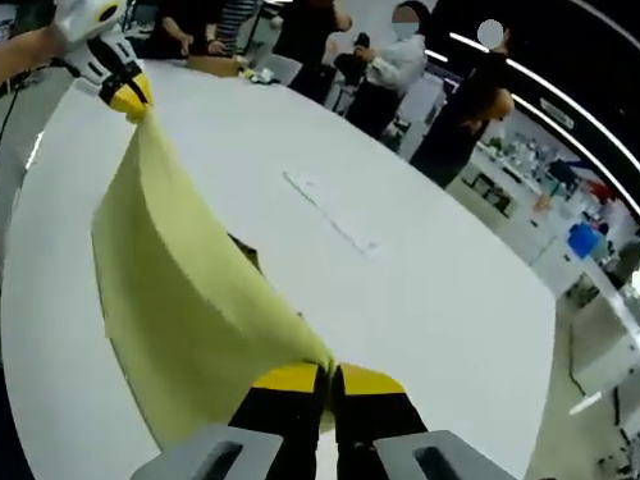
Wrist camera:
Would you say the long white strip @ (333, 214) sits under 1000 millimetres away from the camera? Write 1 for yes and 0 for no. 1
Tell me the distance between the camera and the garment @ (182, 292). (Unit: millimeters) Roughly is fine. Roughly 149 millimetres
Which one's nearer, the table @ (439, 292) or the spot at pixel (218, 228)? The spot at pixel (218, 228)
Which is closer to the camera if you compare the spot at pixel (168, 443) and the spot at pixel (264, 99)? The spot at pixel (168, 443)
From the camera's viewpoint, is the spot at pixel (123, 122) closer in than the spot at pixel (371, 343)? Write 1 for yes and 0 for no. 0
